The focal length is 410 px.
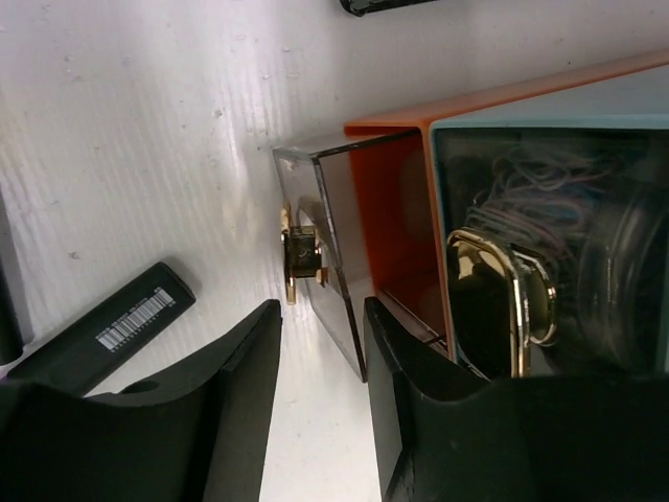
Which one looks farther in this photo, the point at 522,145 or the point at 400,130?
the point at 400,130

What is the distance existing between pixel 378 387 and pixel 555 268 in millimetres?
48

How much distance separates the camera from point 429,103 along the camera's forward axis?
0.19 meters

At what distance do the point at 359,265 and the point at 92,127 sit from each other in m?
0.13

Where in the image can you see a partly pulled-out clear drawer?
(335, 241)

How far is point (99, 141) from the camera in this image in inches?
6.25

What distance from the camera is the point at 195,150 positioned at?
0.561 ft

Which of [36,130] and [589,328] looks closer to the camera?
[589,328]

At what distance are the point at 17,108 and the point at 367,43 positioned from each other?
13.9 cm

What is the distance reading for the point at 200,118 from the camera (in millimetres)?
168

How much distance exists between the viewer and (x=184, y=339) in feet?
0.63

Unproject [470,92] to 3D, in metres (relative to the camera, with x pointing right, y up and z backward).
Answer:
(0.066, 0.079, -0.201)

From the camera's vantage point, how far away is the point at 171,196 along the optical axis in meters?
0.17

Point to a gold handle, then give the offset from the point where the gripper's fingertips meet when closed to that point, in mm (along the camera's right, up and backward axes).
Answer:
[298,256], offset (-9, 18, -5)

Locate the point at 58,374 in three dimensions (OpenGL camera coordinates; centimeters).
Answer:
(-11.1, -4.8, -16.3)

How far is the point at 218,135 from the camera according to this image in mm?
172

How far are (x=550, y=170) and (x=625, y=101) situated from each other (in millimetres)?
18

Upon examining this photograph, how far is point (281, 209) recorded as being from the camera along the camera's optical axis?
18.9 cm

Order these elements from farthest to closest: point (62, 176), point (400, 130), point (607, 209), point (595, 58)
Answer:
point (595, 58), point (62, 176), point (400, 130), point (607, 209)
